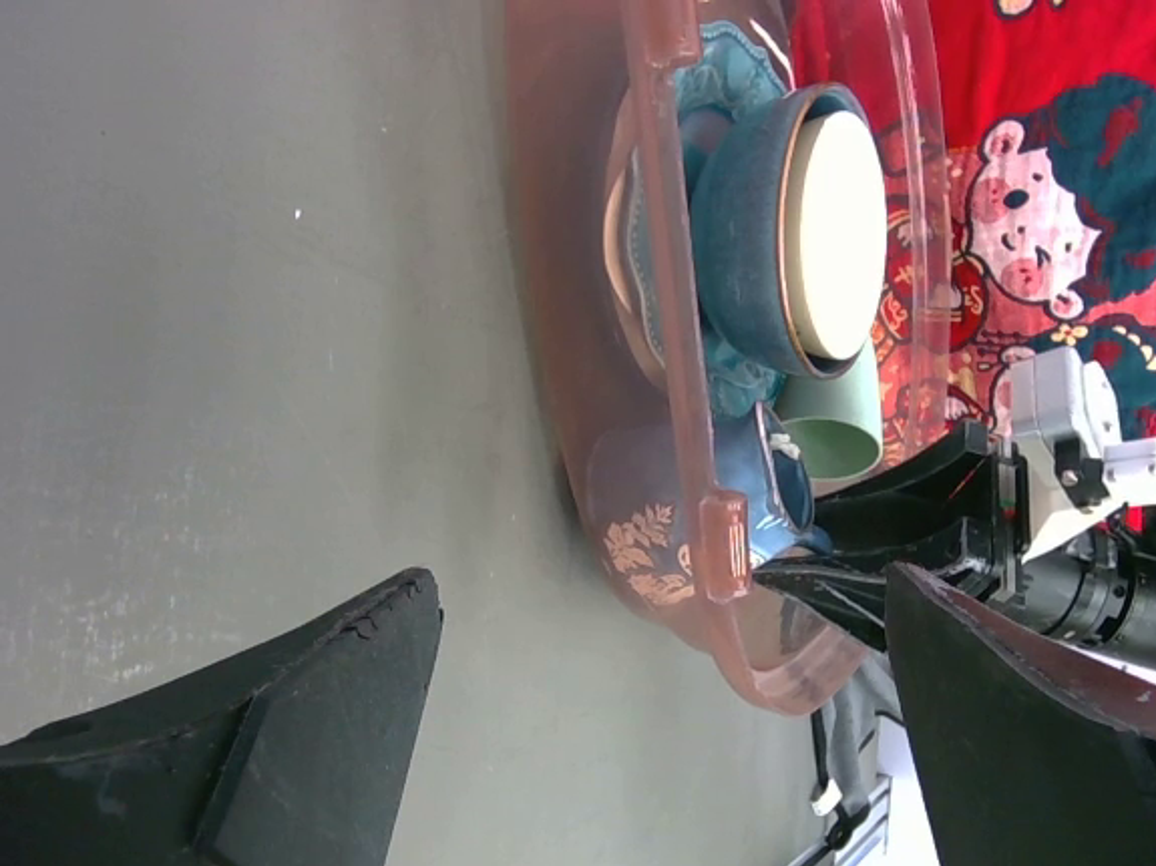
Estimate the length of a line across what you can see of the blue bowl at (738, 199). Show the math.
Physical size ≈ 12.0 cm
Opposite edges: (770, 367), (779, 100)
Size in pixels = √((779 − 770)² + (367 − 100)²) = 267 px
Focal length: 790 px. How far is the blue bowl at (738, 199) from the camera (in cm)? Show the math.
Distance = focal length × physical size / size in pixels = 790 × 12.0 / 267 = 35.5 cm
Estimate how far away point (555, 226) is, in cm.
35.5
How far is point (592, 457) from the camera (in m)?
0.387
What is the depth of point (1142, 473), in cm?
27.9
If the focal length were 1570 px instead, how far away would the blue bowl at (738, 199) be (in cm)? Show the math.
Distance = focal length × physical size / size in pixels = 1570 × 12.0 / 267 = 70.6 cm
